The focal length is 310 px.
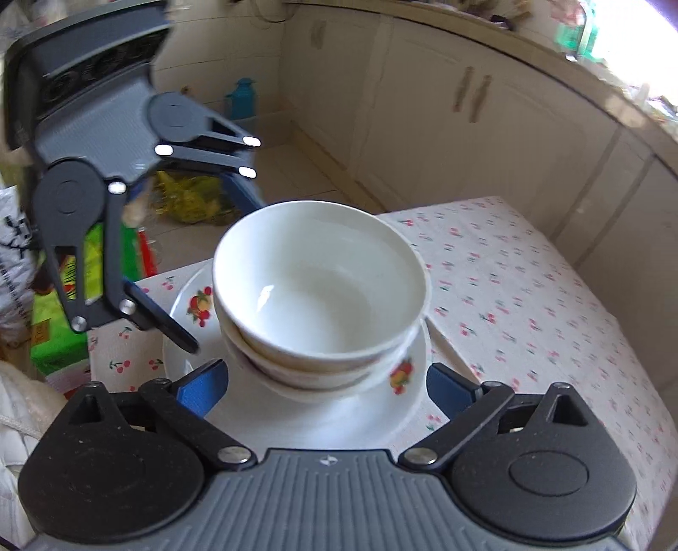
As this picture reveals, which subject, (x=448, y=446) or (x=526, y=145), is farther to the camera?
(x=526, y=145)

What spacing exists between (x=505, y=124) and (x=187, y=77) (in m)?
1.481

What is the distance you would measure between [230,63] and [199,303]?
64.63 inches

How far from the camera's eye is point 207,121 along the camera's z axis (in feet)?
0.592

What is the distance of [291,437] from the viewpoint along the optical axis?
0.619 feet

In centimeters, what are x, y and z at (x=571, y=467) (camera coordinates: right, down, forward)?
(4.7, 3.5, 4.0)

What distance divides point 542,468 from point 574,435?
1.6cm

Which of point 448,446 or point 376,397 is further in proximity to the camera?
point 376,397

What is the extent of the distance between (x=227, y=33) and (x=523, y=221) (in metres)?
1.593

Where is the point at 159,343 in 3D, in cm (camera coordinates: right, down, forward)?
(-13.8, 4.4, 23.2)

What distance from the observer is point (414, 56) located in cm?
72.1

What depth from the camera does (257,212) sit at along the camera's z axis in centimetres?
17.3

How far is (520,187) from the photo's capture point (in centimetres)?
62.8

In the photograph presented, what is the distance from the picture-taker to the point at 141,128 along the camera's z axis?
145 millimetres

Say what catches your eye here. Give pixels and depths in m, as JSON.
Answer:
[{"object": "plate", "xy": [339, 420], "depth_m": 0.202}, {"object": "teal bottle", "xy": [242, 100], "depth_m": 1.299}, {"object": "green box", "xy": [59, 331], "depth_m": 0.421}]

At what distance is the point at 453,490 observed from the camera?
0.045 m

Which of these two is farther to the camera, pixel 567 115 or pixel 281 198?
pixel 281 198

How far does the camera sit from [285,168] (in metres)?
1.409
